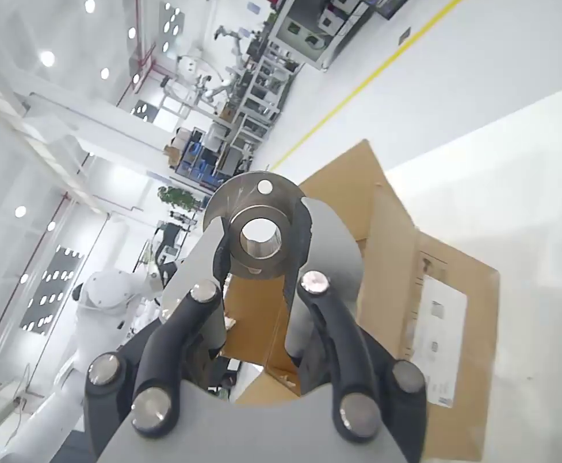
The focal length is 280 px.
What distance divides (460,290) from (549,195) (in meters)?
0.17

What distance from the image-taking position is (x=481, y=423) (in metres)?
0.32

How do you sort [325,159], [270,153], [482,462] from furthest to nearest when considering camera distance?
[270,153], [325,159], [482,462]

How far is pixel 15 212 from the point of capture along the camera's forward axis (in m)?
5.74

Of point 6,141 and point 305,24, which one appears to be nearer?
point 305,24

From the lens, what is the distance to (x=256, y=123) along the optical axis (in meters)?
5.25

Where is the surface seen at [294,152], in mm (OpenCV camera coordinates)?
(135, -987, 3472)

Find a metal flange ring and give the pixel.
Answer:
(256,199)

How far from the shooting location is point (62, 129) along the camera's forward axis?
5141 millimetres

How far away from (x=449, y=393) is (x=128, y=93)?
348.20 inches

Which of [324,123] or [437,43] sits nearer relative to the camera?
[437,43]

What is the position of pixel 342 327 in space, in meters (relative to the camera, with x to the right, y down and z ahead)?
(0.015, 0.025, 0.073)

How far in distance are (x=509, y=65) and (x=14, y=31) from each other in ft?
20.97

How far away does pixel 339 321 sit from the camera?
7.5cm

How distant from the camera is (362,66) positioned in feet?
8.42

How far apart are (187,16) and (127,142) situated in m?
3.45

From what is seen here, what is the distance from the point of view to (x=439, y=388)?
0.30m

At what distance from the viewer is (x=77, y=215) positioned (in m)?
6.77
